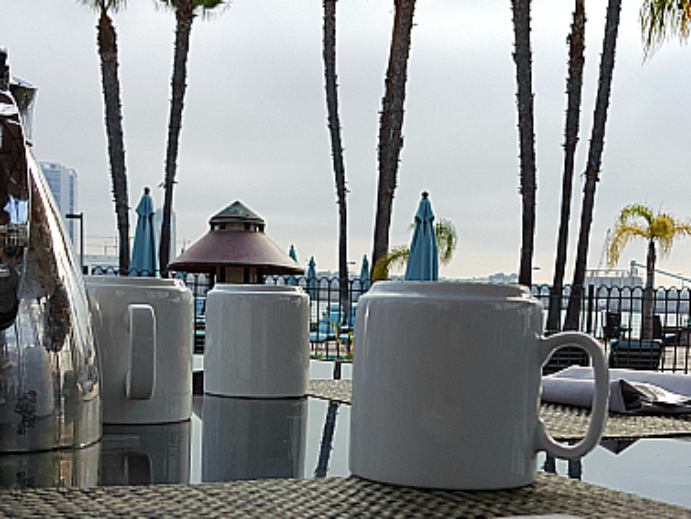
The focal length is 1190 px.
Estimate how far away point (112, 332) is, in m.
0.737
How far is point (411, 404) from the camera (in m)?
0.592
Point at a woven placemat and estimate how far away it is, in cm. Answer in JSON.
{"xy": [636, 424], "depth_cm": 87.1}
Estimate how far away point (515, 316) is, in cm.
59.3
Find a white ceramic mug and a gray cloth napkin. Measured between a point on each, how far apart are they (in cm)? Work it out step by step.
White ceramic mug: at (457, 386), depth ~ 58.8 cm
Gray cloth napkin: at (638, 391), depth ~ 93.9 cm
Gap in the image plane ~ 17.4 cm
Depth gap = 93.9 - 58.8 = 35.1 cm
Straight-line distance = sqrt(gap in the image plane**2 + depth gap**2) = sqrt(17.4**2 + 35.1**2) = 39.2 cm
